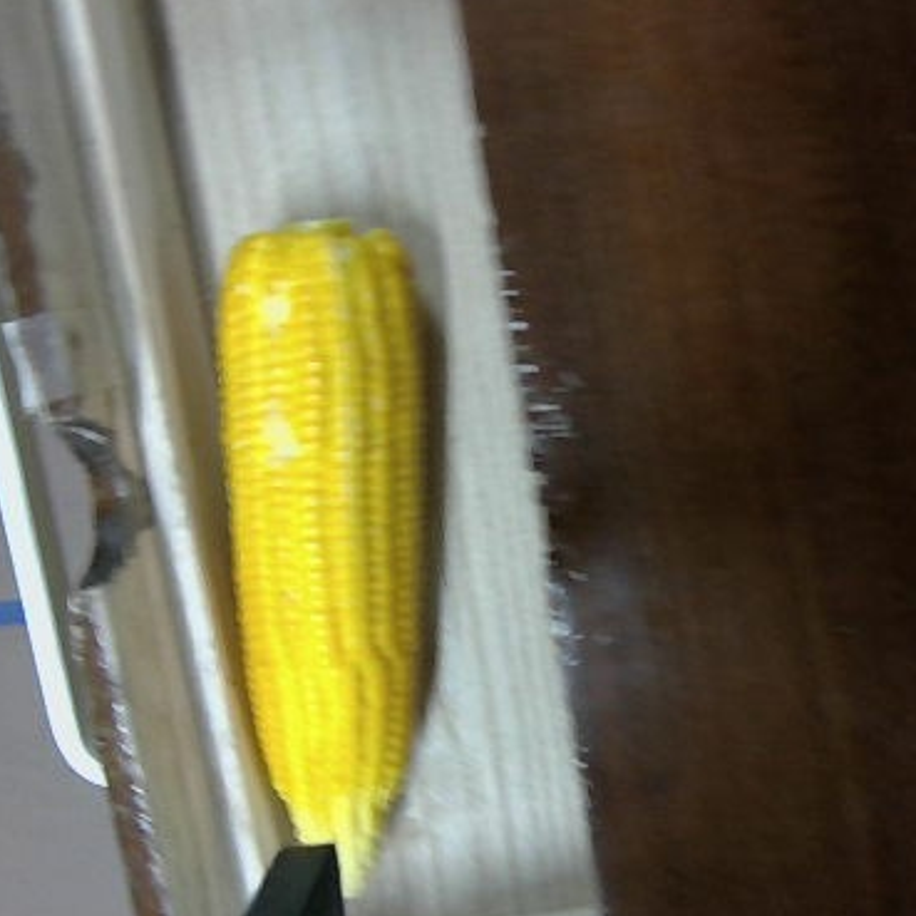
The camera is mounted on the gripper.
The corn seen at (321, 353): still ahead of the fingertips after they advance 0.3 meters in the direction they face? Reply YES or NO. NO.
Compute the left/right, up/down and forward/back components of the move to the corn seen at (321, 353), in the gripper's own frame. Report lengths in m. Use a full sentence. Measured from the fingertips in gripper coordinates, the corn seen at (321, 353) lies 0.081 meters to the left, 0.067 meters up and 0.132 meters forward.
